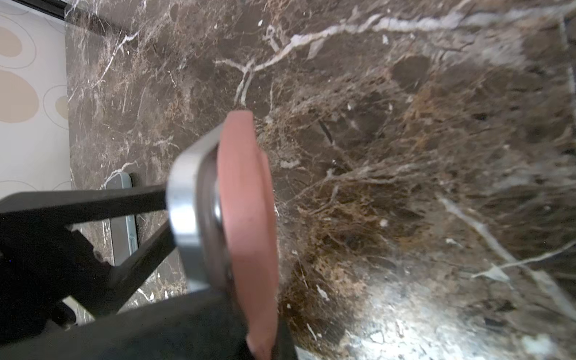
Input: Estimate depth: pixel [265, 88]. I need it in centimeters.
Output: about 18.0 cm
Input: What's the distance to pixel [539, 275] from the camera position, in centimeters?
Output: about 10.0 cm
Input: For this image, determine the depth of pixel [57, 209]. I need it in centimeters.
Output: about 9.0 cm
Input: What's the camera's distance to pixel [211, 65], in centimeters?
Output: about 21.8 cm
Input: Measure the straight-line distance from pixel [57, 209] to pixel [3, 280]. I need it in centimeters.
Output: about 3.0 cm
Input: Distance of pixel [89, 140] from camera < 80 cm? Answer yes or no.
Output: yes
